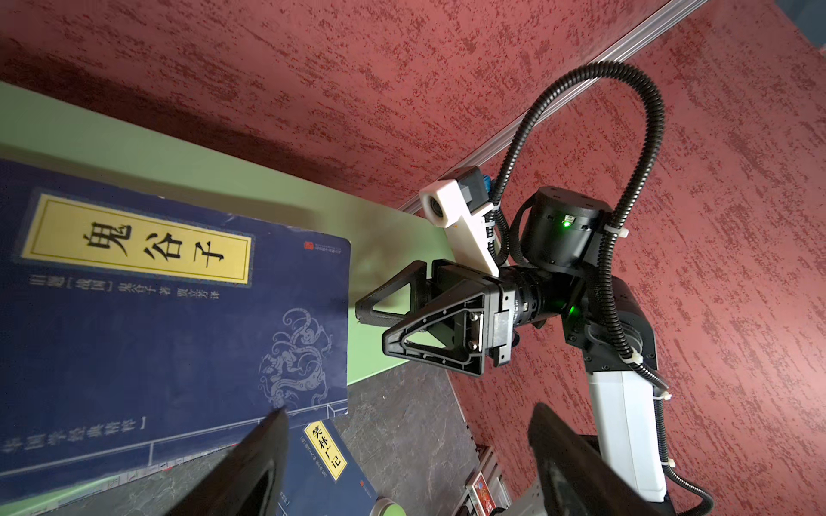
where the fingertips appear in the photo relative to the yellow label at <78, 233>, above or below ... below
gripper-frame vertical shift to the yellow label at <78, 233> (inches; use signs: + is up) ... 1.3
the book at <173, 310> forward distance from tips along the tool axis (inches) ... 2.7
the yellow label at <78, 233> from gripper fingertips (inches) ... 7.0
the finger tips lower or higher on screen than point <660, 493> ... higher
